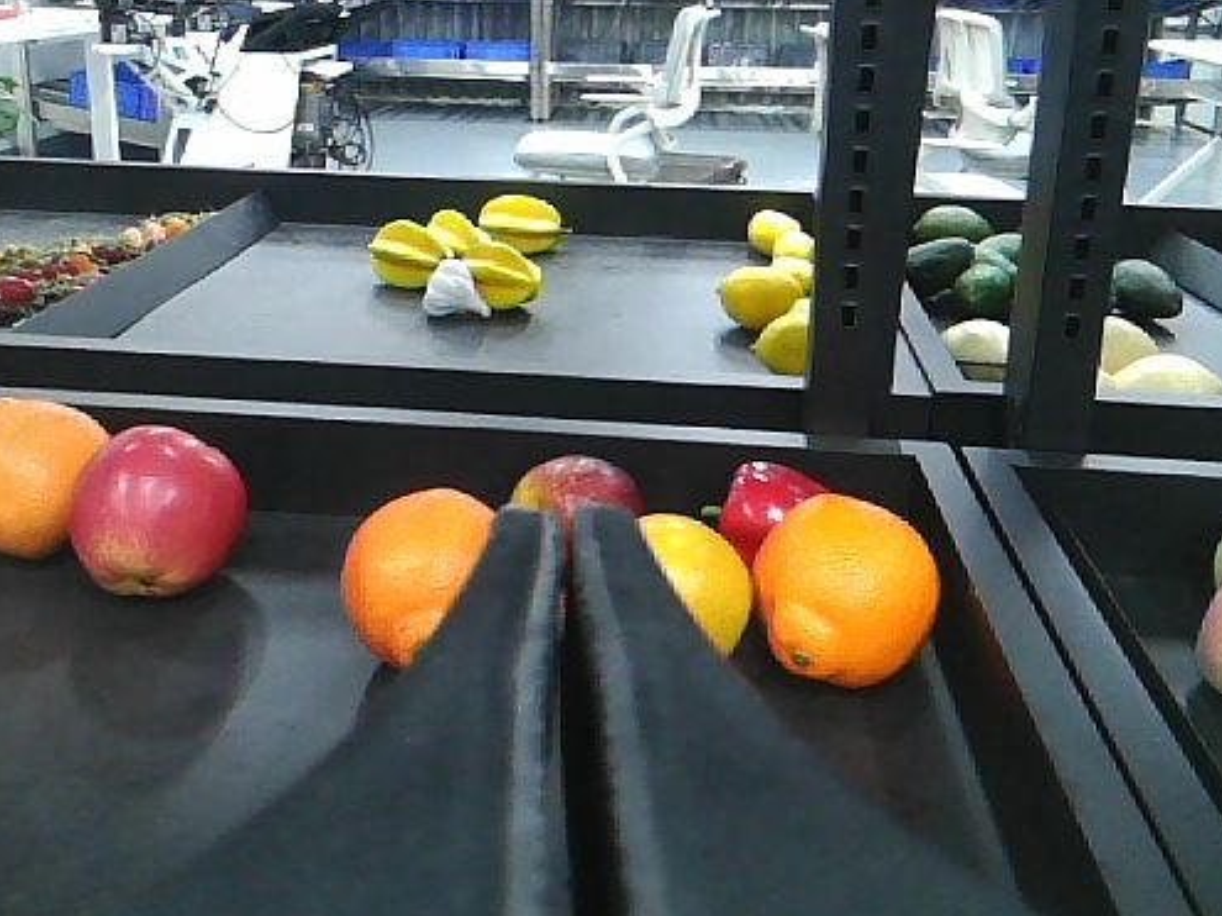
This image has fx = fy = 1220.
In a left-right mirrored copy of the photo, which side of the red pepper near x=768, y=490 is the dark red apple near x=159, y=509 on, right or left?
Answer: right
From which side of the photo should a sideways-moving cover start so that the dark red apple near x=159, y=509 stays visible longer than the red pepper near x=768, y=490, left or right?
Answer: right
